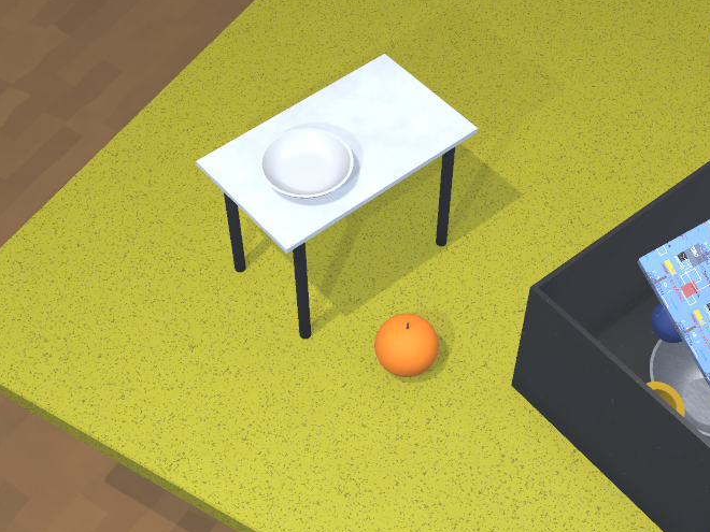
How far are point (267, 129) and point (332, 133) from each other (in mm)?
73

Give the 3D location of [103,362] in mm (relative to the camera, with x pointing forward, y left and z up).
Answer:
(1193, 260, -100)

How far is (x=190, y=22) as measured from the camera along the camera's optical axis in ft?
8.48

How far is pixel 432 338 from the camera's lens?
1.15 m

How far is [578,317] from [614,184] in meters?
0.25

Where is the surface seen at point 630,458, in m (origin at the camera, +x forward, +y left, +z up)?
(1.050, -0.255, -0.178)

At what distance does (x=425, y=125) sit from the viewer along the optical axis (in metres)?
1.15

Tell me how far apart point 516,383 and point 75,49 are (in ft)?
5.52

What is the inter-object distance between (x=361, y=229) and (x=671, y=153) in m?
0.39

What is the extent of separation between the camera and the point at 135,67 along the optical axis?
8.183ft

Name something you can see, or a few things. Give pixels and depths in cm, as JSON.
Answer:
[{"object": "bowl", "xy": [306, 162], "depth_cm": 111.5}]

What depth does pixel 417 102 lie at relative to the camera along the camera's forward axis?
3.842 ft

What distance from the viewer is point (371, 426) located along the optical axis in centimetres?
114.5

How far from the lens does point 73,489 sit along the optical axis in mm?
1881

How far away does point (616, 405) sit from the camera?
102.1 cm
